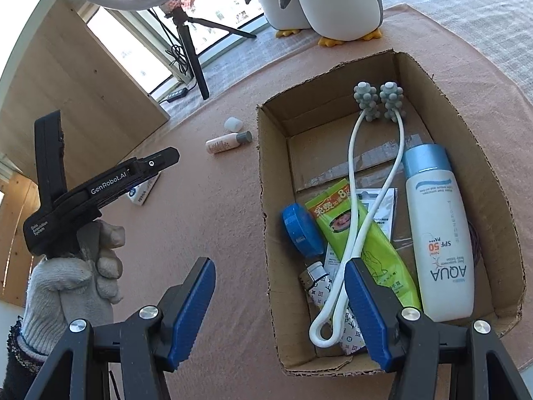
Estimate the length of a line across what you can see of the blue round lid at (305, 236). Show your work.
Physical size ≈ 4.9 cm
Opposite edges: (289, 205), (316, 257)
Apparent size = √((316 - 289)² + (257 - 205)²) = 59 px
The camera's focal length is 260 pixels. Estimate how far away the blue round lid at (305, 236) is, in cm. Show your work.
Depth = focal length × physical size / apparent size = 260 × 4.9 / 59 = 21.6 cm
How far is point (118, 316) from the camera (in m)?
0.340
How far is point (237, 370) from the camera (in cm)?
21.8
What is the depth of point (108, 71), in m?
0.411
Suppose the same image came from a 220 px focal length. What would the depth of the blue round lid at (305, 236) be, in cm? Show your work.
Depth = focal length × physical size / apparent size = 220 × 4.9 / 59 = 18.3 cm
